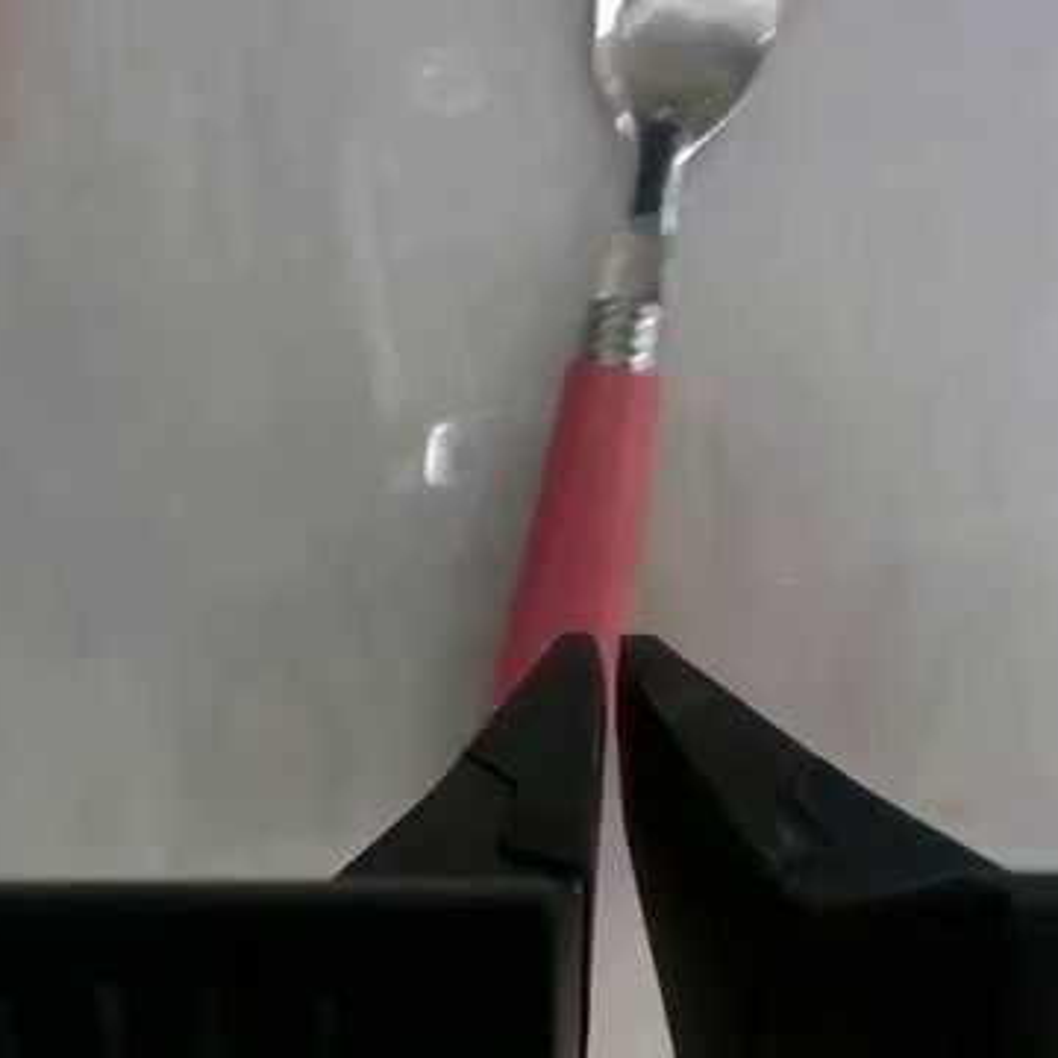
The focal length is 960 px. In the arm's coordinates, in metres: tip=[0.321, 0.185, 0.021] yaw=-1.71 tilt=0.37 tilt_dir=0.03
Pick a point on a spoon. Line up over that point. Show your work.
Spoon: at (674, 45)
Where the gripper would land: (622, 657)
Gap right in the picture ≈ 0.007 m
Gap up in the picture ≈ 0.089 m
Picture right, in the arm's axes = (cos(yaw), sin(yaw)) = (cos(-1.71), sin(-1.71)) = (-0.139, -0.990)
Picture up, in the arm's axes = (-sin(yaw), cos(yaw)) = (0.990, -0.139)
Move = gap right · picture right + gap up · picture up = 0.007 · (-0.139, -0.990) + 0.089 · (0.990, -0.139) = (0.087, -0.019) m
Target = tip + move = (0.321, 0.185) + (0.087, -0.019) = (0.408, 0.166) m
Distance to move = √(0.087² + (-0.019)²) = 0.089 m
Already lined up (within 0.02 m)? 0.089 ≥ 0.02, so no
